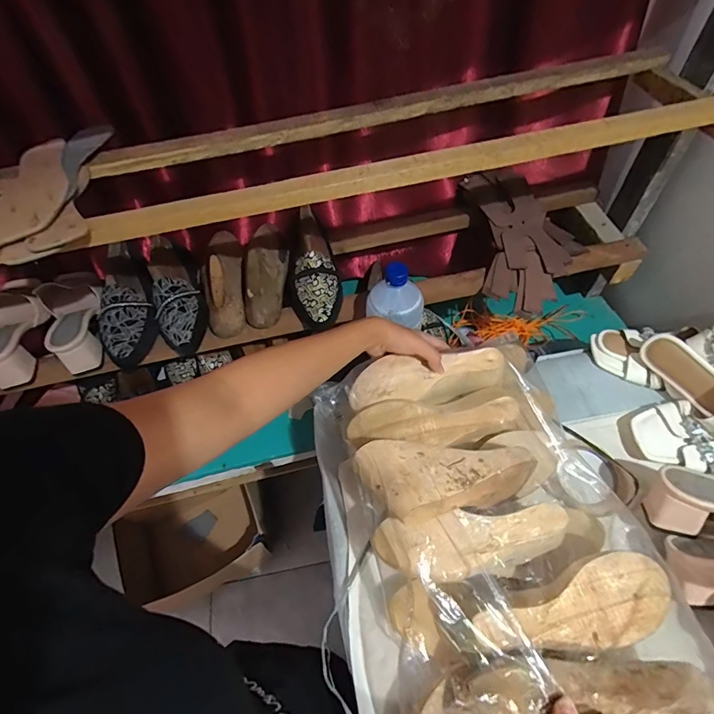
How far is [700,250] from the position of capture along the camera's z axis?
0.755 m

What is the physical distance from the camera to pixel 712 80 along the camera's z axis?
60.0 cm

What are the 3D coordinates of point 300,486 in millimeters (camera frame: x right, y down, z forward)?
(-183, 418, 1363)

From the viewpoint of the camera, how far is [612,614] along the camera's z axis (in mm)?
394

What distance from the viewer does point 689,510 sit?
1.560 ft

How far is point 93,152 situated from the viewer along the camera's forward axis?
561mm

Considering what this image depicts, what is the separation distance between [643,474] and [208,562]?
1.042 metres

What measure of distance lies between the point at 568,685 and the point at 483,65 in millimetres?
834

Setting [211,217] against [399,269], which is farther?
[399,269]

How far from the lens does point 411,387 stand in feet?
1.790

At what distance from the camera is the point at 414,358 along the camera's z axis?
560 mm

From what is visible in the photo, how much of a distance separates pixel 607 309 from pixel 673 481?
1.813 feet

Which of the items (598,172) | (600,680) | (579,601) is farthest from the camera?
(598,172)

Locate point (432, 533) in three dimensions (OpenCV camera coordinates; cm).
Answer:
(7.9, 18.4, 44.0)

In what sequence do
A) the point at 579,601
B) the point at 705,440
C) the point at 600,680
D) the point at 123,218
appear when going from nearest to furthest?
the point at 600,680
the point at 579,601
the point at 123,218
the point at 705,440

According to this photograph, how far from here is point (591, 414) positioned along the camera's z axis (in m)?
0.632

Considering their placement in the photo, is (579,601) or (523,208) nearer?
(579,601)

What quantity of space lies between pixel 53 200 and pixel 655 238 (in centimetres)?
97.3

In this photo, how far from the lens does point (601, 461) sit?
584 millimetres

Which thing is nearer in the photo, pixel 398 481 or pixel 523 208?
pixel 398 481

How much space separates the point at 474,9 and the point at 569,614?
0.792 metres

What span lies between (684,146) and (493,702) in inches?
32.71

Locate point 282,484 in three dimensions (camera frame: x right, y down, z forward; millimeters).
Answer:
(-244, 419, 1377)
